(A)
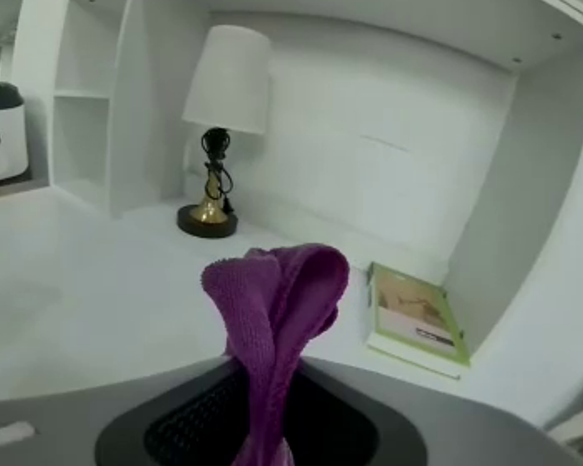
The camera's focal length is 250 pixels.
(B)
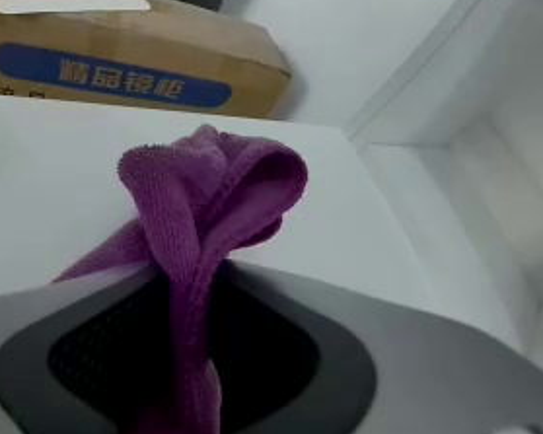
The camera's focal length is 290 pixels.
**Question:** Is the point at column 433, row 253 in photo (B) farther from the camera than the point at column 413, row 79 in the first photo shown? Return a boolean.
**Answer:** False

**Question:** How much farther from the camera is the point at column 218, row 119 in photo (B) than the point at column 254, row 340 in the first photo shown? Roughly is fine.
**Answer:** 10 centimetres

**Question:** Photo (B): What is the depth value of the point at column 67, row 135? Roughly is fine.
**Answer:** 12 centimetres

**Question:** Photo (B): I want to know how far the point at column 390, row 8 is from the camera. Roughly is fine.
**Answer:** 43 centimetres

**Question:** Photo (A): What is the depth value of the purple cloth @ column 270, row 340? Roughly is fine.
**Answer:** 9 centimetres

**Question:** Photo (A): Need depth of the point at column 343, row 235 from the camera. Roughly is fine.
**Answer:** 55 centimetres

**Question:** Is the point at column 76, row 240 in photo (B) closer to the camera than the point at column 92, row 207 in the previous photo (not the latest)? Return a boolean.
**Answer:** True

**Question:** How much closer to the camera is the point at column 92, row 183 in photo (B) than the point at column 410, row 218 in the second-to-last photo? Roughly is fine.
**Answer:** 39 centimetres

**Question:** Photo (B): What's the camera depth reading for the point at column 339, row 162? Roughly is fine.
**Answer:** 25 centimetres

